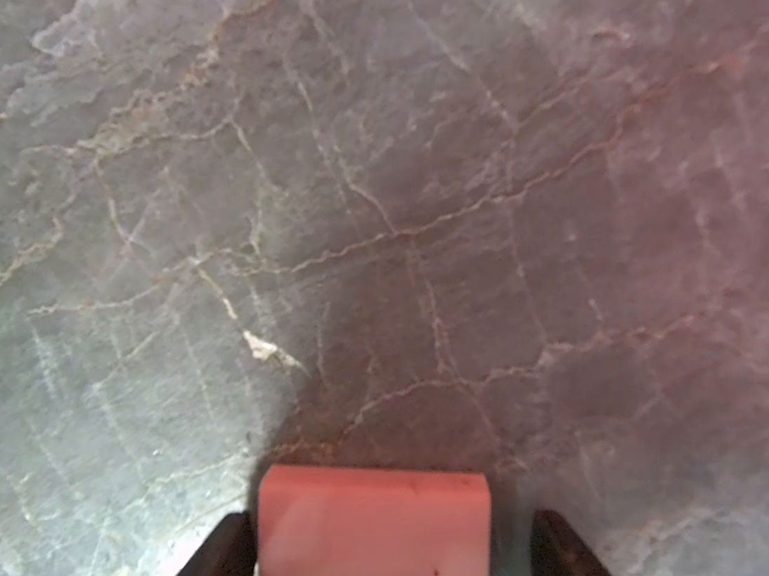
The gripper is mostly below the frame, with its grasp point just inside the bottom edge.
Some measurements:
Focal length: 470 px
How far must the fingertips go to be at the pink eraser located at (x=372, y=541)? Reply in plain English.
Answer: The Euclidean distance from the gripper fingertips to the pink eraser located at (x=372, y=541) is 0.008 m.
